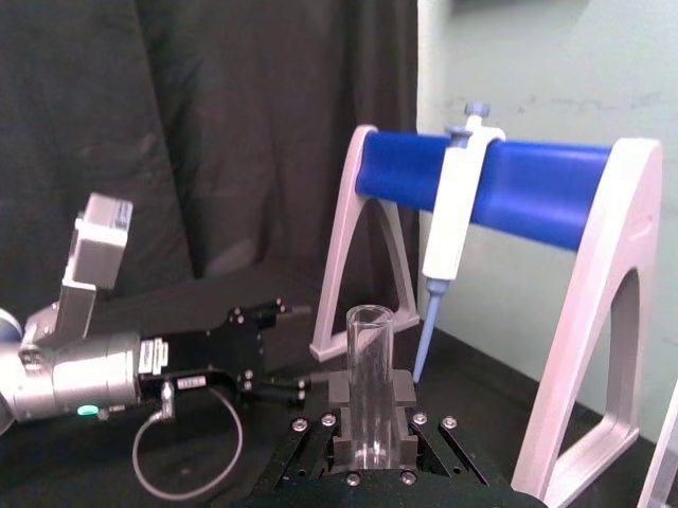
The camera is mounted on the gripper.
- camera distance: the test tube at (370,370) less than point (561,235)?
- yes
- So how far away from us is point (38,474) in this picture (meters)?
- about 0.376 meters
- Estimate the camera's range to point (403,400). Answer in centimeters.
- about 14.6 centimeters
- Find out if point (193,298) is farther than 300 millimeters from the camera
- yes
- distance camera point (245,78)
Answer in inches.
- about 27.7 inches
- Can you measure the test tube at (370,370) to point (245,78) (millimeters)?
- about 676 millimeters
